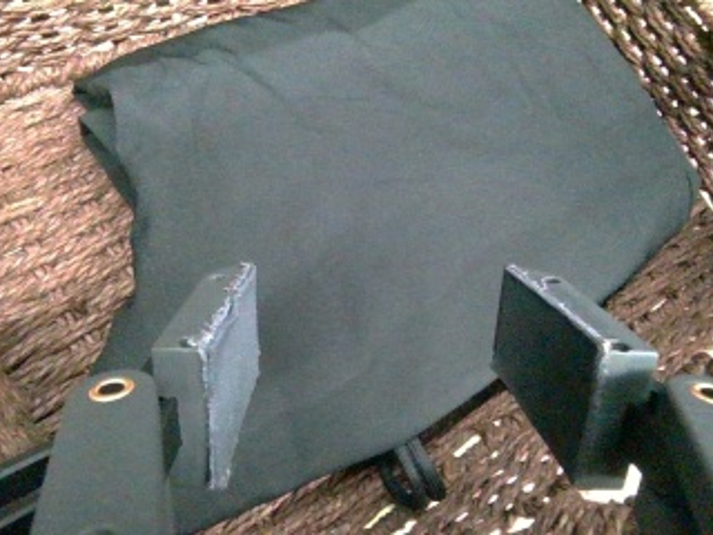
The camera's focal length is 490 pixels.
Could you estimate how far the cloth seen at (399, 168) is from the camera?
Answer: 21.3 centimetres
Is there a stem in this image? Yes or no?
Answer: no
